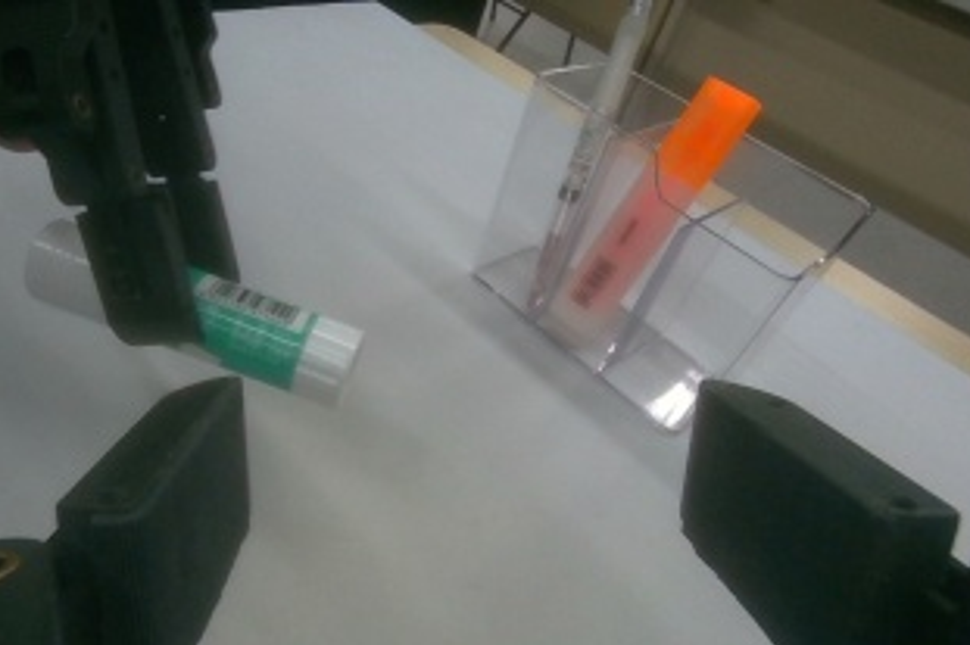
- the orange highlighter near (715, 119) major axis length: 120 mm.
- the orange highlighter near (715, 119) width, estimated: 20 mm.
